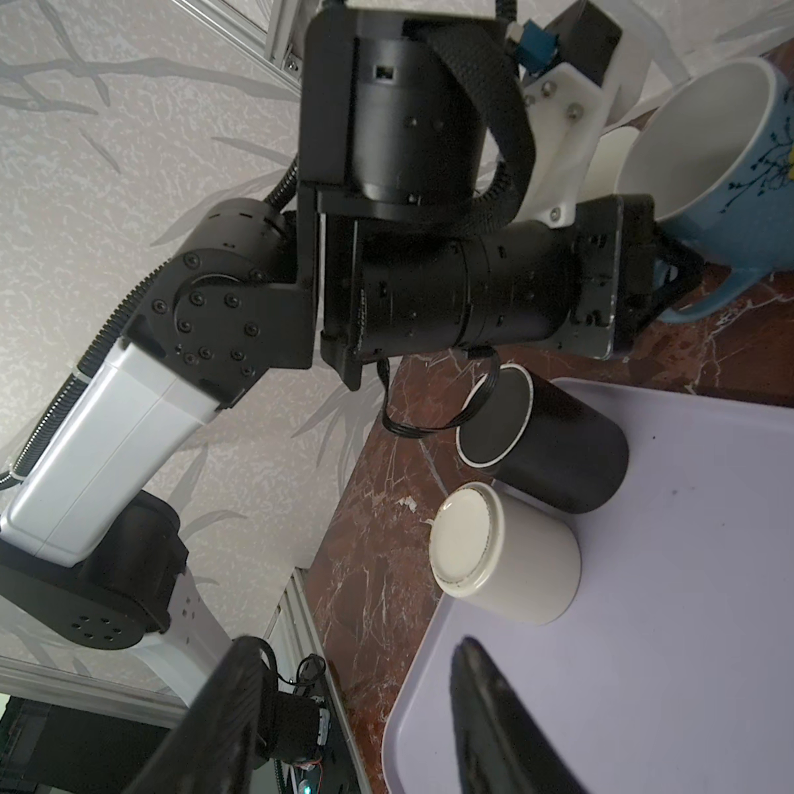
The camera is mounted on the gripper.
Prompt: Need the vertical delta between the gripper's pointing axis and the flower mug in gripper coordinates. Report lengths in cm. Number only. Use signs: + is up.
Response: +8.3

Prompt: Estimate the distance from the camera to the flower mug. Report lengths in cm. Number only.
Response: 21.3

Prompt: I need to line up with the flower mug. How far sideways? Report lengths in cm. Number only. Count right as positive.
Response: +20.1

